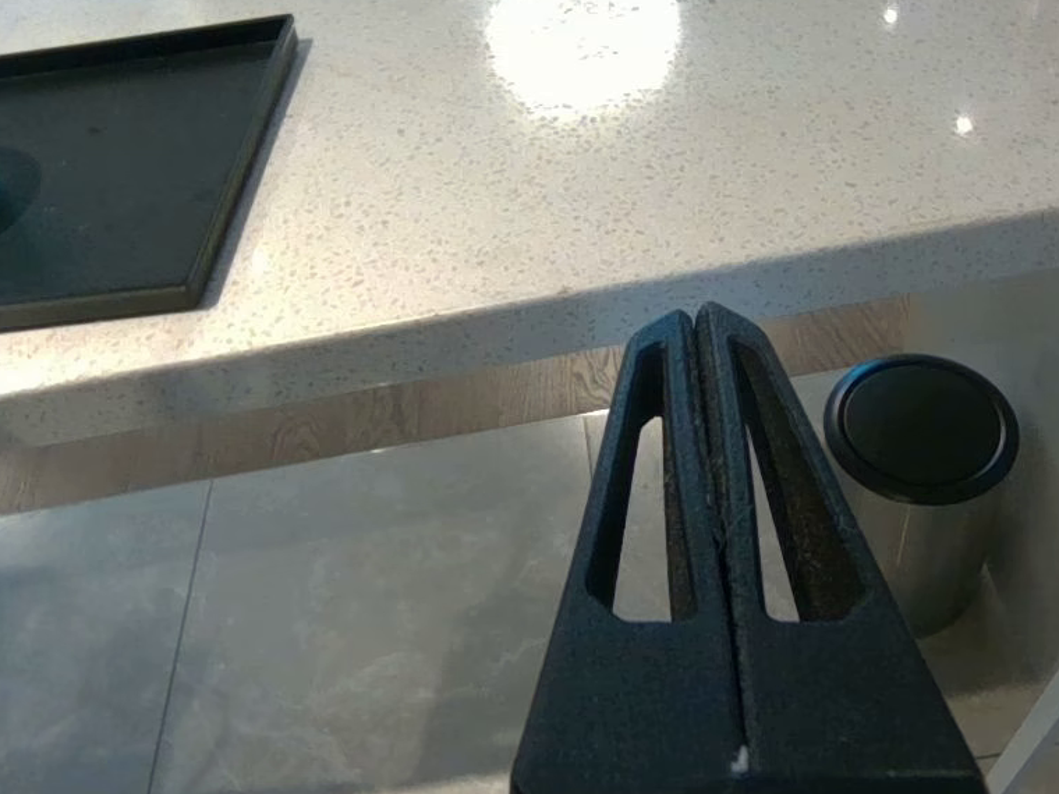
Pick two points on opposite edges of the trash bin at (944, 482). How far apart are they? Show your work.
Physical span ≈ 26.4 cm
Endpoints: (889, 358), (982, 566)
Apparent span = √((982 - 889)² + (566 - 358)²) = 228 px
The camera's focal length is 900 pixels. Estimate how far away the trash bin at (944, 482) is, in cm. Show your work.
Depth = focal length · physical span / apparent span = 900 · 26.4 / 228 = 104.2 cm
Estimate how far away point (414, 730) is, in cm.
111.1
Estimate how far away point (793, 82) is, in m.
0.477
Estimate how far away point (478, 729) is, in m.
1.102
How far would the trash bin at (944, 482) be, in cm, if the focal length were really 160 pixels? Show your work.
Depth = focal length · physical span / apparent span = 160 · 26.4 / 228 = 18.5 cm
